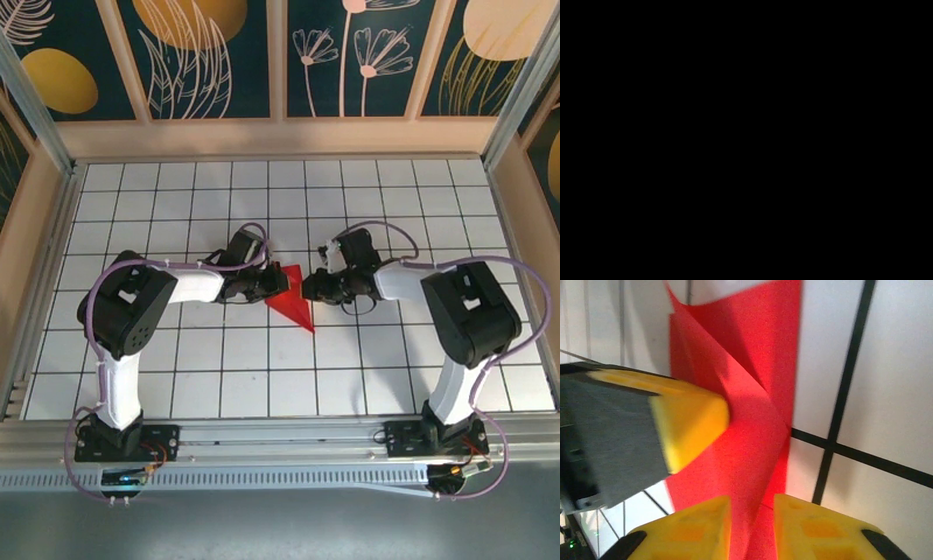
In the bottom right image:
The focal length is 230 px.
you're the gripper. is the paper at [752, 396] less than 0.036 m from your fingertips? no
